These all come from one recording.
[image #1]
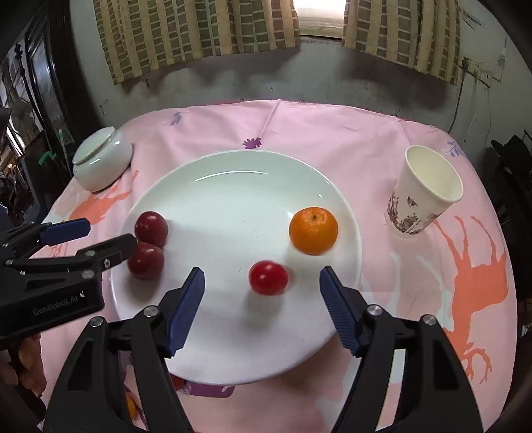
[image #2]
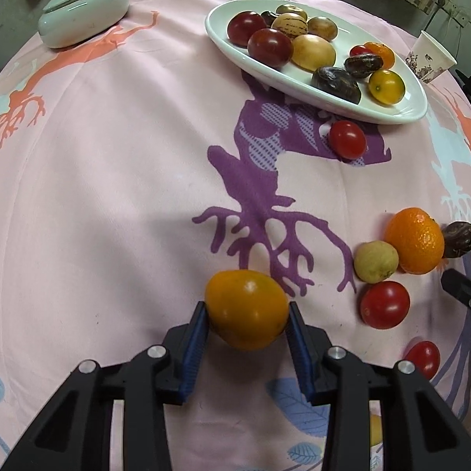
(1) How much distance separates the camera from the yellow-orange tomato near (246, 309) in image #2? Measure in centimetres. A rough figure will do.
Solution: 10 cm
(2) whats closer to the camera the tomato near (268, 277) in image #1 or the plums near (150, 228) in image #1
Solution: the tomato
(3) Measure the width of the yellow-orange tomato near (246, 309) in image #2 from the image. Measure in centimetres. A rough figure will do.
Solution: 4 cm
